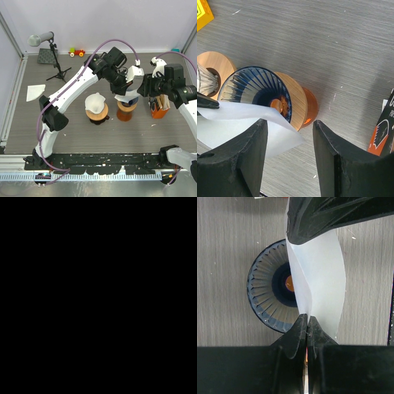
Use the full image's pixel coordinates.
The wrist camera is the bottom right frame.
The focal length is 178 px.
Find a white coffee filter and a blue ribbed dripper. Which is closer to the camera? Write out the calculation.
White coffee filter: at (322, 279), depth ≈ 14.5 cm
Blue ribbed dripper: at (264, 289), depth ≈ 19.1 cm
Comparison: 14.5 < 19.1
Closer: white coffee filter
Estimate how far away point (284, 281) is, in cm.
23.0
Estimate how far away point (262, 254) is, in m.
0.164
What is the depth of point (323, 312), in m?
0.145
